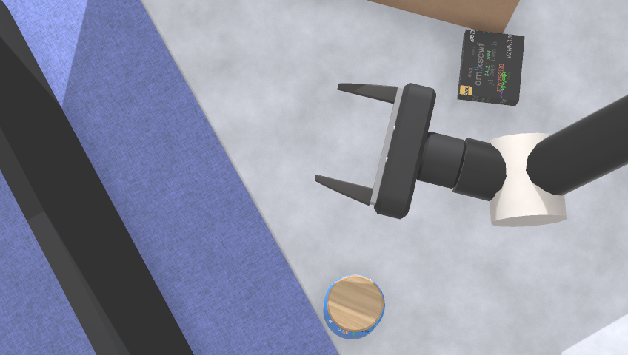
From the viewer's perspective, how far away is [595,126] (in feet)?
3.588

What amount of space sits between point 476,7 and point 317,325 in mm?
873

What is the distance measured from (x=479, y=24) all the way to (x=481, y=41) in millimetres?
24

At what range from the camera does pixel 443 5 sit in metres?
1.329

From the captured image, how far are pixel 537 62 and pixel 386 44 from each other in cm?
18.2

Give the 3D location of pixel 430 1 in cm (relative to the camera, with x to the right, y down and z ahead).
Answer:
(13.6, -20.6, 132.8)

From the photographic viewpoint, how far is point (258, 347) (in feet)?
6.617

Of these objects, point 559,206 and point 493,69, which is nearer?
point 559,206

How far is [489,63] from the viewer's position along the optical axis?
1342 mm

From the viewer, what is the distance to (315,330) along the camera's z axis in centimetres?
202.3

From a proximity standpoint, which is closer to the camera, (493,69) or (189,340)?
(493,69)

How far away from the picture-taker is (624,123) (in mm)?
1069

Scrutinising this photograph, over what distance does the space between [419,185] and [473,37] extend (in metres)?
0.187

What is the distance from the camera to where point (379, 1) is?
1.377m

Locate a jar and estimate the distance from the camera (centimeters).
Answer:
(353, 306), 120.0 centimeters

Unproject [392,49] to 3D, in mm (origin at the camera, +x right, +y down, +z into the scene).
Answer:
(94, -154, 1372)

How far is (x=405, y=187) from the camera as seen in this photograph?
1155mm
